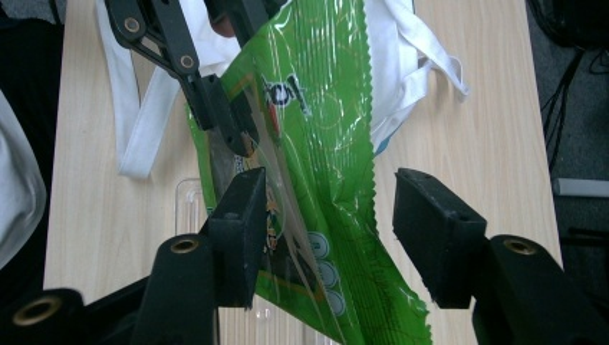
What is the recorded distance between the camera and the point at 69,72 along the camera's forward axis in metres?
0.309

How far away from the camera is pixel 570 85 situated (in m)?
1.347

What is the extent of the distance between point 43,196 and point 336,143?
39.2 centimetres

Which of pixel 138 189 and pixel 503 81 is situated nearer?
pixel 138 189

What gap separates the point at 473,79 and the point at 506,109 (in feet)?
0.212

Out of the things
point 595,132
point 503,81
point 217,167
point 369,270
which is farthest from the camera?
point 595,132

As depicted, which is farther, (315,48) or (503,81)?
(503,81)

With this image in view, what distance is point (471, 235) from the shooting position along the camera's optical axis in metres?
0.069

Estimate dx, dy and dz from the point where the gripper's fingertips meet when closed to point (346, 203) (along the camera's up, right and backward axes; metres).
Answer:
(-0.003, 0.004, 0.018)

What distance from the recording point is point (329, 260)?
3.81 inches

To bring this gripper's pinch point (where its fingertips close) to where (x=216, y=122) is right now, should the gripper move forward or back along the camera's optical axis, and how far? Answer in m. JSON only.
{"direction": "forward", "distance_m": 0.026}

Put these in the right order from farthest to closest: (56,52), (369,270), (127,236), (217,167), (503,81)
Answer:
1. (503,81)
2. (56,52)
3. (127,236)
4. (217,167)
5. (369,270)

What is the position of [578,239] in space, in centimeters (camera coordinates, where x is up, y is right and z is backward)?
(-18.9, 77.2, -87.3)

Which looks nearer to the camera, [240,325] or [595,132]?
[240,325]

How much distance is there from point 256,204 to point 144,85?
303mm

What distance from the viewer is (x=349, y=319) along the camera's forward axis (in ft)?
0.319

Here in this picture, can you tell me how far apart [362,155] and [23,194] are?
385mm

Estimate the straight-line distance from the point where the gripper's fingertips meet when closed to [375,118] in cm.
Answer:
18.3

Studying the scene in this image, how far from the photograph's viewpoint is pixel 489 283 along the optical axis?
0.066m

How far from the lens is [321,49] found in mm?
95

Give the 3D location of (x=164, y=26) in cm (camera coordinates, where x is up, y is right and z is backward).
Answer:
(5.8, -5.6, -12.4)

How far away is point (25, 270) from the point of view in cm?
34.0

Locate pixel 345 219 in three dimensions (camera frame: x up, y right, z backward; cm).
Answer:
(-1.4, 1.2, -9.4)

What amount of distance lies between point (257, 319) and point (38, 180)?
28.4cm

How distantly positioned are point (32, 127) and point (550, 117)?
164.6cm

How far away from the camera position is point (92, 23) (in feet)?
1.053

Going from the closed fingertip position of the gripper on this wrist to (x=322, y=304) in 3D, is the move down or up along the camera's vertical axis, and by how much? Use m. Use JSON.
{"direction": "down", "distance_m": 0.039}
